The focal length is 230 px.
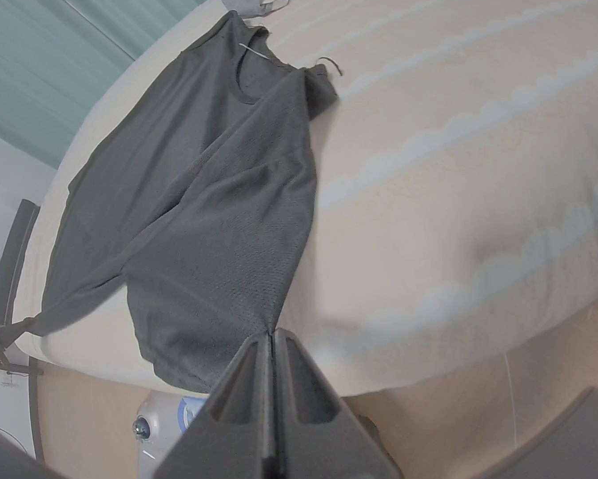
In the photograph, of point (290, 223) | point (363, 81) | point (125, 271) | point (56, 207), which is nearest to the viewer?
point (290, 223)

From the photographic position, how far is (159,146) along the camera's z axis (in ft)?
0.82

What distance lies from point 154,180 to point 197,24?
63.1 cm

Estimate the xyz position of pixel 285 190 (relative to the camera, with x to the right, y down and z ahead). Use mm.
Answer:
(-8, -29, 138)

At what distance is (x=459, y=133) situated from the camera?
0.11 m

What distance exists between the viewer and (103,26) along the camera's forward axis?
0.75 m

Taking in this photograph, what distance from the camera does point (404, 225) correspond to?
112 mm

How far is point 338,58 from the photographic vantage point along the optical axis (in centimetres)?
17.3

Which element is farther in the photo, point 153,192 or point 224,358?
point 153,192

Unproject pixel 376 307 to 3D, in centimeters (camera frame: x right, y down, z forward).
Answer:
(3.8, 3.3, 10.9)

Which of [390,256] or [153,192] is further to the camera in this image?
[153,192]

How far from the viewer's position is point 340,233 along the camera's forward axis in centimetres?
12.4

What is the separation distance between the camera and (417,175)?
0.12 m

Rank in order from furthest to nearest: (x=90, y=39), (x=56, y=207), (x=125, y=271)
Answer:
1. (x=90, y=39)
2. (x=56, y=207)
3. (x=125, y=271)

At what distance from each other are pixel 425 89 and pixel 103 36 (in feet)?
6.34

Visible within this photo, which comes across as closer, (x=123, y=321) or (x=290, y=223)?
(x=290, y=223)

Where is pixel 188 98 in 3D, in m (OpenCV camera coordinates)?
(-0.148, -0.193, 0.258)

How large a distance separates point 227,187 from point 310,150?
0.06m

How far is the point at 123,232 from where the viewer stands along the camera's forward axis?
22.7 centimetres

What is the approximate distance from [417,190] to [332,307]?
2.91 inches

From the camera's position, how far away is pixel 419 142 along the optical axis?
120mm

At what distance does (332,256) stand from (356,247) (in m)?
0.01

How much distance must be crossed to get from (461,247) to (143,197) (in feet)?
0.99
